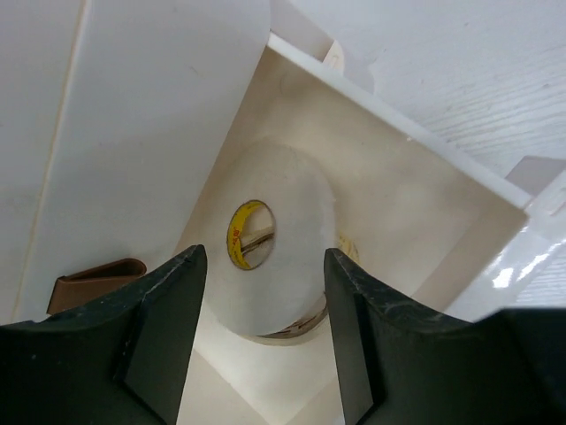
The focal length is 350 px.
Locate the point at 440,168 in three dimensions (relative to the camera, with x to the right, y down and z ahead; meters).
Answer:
(0.086, -0.025, 0.181)

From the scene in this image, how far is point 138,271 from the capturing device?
15.6 cm

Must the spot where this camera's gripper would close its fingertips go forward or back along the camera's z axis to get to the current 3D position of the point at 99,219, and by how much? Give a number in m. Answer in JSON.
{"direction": "back", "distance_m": 0.022}

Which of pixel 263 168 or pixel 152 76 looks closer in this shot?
pixel 152 76

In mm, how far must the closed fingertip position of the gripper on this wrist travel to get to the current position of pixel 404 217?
91

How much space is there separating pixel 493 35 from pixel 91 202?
262mm

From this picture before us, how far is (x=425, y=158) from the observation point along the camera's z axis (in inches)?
7.23

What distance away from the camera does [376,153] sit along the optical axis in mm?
195

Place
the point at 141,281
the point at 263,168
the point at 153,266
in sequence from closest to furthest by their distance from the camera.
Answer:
the point at 141,281 < the point at 153,266 < the point at 263,168

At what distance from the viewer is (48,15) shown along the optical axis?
0.077 metres

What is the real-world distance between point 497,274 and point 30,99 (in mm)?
151

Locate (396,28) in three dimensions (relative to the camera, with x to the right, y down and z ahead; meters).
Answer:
(0.089, -0.139, 0.255)

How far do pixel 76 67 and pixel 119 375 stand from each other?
0.076 m

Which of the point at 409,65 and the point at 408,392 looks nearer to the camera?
the point at 408,392

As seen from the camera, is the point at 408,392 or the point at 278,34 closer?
the point at 408,392

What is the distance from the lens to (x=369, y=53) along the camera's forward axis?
26.7 centimetres

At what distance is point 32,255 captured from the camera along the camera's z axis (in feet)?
0.374

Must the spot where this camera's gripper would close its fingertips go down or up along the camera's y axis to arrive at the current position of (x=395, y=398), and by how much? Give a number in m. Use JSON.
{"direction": "down", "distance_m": 0.019}

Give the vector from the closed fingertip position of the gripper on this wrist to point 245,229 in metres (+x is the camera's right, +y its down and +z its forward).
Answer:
(-0.014, -0.008, 0.065)

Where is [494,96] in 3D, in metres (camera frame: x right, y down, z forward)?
(0.148, -0.081, 0.233)

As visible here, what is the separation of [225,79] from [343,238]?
0.388 feet

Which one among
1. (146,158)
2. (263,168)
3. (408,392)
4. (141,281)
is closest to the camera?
(408,392)

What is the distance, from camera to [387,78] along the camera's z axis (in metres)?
0.264

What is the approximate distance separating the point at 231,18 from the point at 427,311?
0.111 metres

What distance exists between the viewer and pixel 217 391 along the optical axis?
27.4cm

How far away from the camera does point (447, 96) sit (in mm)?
246

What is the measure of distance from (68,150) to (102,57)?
2.9 cm
